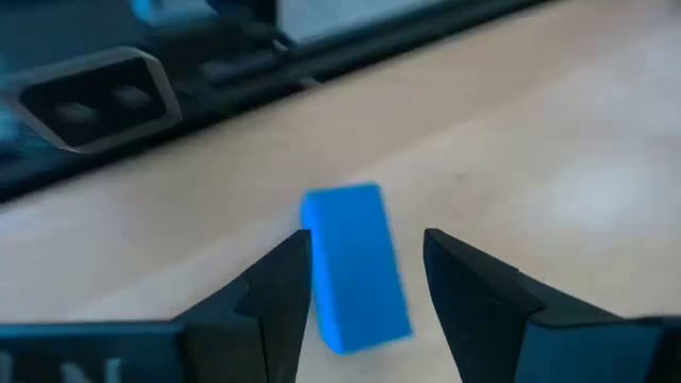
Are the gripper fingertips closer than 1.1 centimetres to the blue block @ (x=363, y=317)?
no
